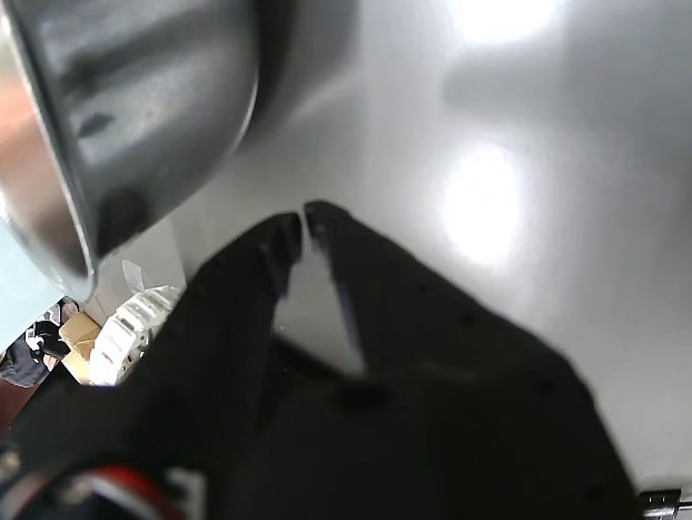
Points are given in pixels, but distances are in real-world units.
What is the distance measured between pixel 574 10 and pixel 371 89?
0.081 meters

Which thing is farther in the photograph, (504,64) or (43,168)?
(43,168)

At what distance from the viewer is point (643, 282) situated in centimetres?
14.2

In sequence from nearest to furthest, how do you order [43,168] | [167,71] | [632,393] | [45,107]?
[45,107] < [167,71] < [632,393] < [43,168]

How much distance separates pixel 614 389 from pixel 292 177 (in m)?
0.175

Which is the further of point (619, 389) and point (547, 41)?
point (619, 389)

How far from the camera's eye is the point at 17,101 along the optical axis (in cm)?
22.3

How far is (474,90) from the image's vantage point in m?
0.143

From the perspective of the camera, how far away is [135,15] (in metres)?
0.108

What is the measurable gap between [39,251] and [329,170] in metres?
0.165

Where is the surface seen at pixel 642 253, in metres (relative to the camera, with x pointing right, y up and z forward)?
(0.101, 0.002, 0.137)

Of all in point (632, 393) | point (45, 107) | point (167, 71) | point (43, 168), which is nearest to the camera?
point (45, 107)

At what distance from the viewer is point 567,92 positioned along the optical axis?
12.4 centimetres

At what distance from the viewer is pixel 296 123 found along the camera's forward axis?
0.194 meters

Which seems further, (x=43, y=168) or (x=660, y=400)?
(x=43, y=168)

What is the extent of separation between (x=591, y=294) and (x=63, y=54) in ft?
0.610

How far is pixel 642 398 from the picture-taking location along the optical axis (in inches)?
6.60

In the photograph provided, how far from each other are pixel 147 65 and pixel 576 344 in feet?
0.605

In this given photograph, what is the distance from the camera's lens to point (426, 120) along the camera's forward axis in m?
0.160

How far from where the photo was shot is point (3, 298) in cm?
44.7

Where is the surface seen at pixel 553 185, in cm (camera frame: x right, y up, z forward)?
(6.9, 2.5, 14.6)

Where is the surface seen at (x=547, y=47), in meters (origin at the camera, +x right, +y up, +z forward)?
(0.060, 0.063, 0.119)

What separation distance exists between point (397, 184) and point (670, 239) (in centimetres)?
10.7
